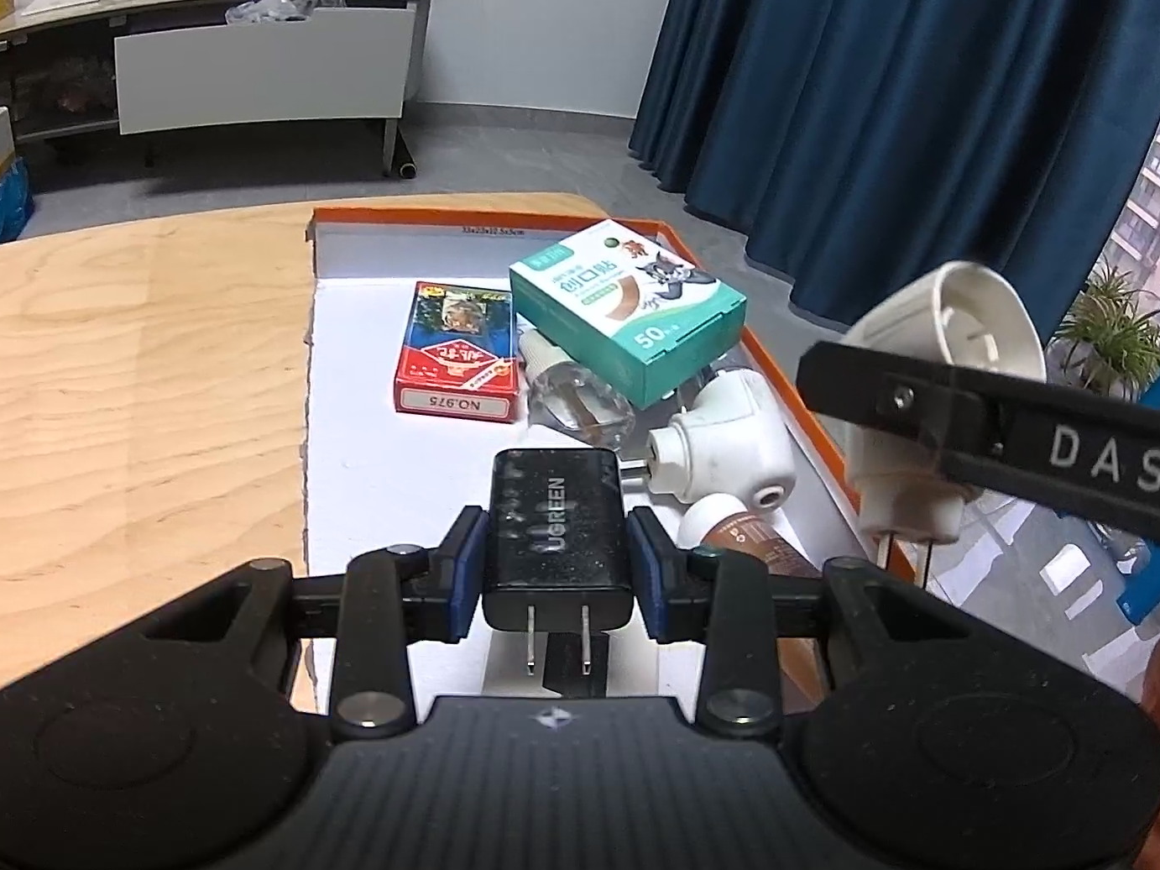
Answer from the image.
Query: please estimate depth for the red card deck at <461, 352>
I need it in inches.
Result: about 12.1 inches
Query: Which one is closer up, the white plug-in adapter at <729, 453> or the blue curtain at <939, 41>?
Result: the white plug-in adapter
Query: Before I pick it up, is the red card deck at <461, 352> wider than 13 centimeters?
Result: no
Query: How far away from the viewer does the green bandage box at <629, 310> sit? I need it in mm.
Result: about 285 millimeters
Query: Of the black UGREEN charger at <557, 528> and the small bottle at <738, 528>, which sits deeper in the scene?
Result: the small bottle
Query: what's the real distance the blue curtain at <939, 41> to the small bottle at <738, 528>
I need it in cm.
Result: about 104.8 centimeters
